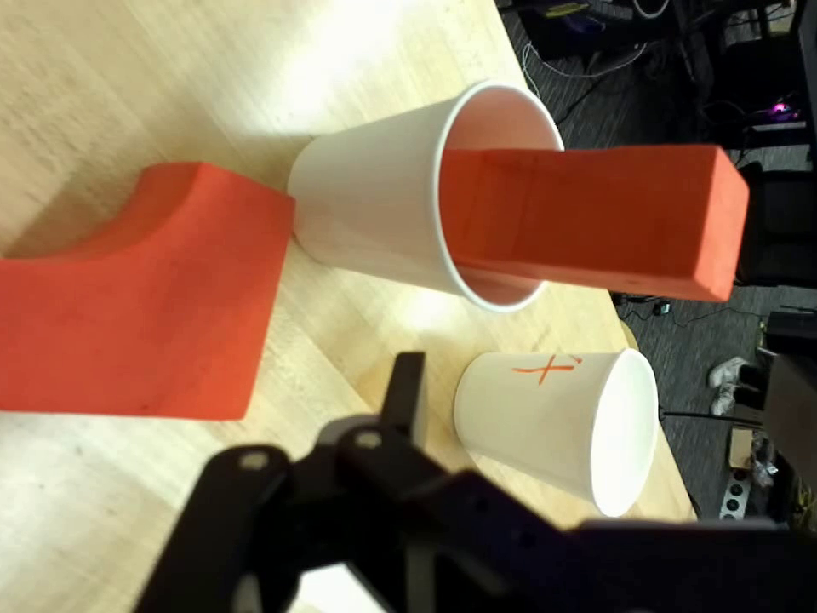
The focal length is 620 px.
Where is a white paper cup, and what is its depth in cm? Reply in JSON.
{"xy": [554, 411], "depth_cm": 30.0}
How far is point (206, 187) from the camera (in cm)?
18.5
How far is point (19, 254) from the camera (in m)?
0.182
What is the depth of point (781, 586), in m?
0.084
